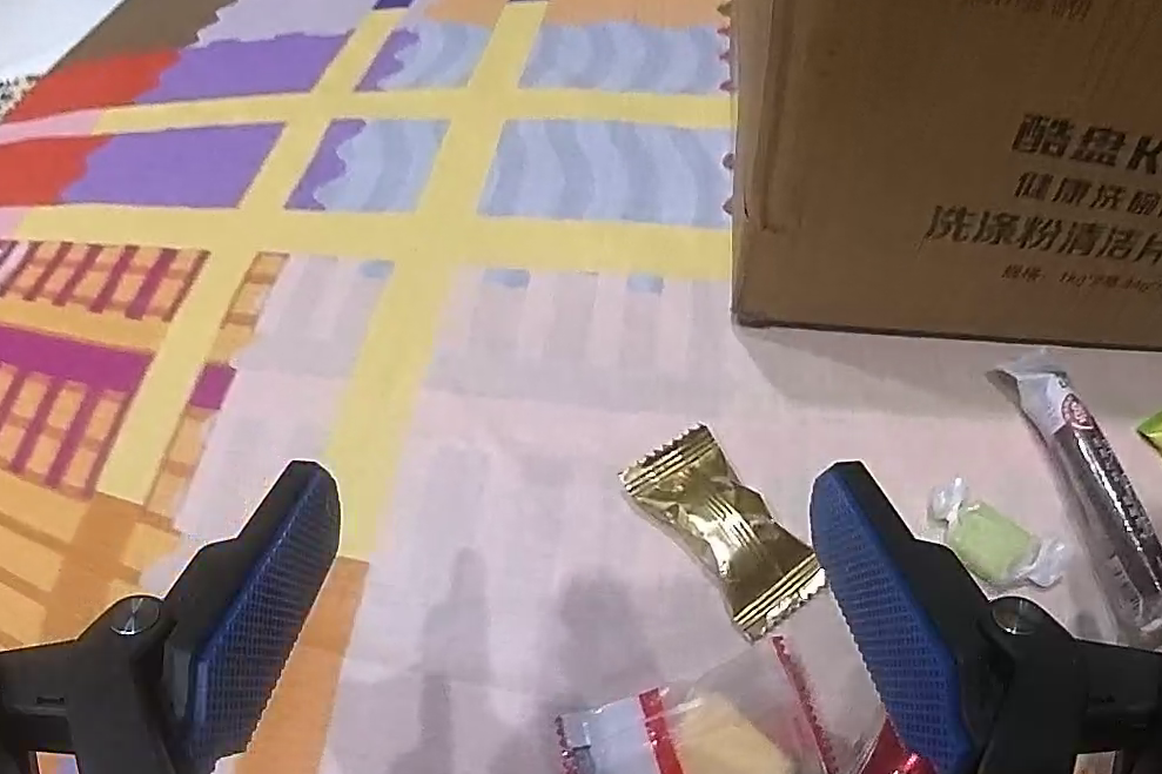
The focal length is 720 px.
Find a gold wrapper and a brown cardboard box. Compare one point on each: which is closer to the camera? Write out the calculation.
Gold wrapper: at (684, 485), depth ≈ 19.2 cm
Brown cardboard box: at (1049, 82), depth ≈ 14.0 cm
Comparison: 14.0 < 19.2
Closer: brown cardboard box
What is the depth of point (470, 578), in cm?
18.4
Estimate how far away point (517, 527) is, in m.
0.193
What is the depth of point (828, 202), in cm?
18.3
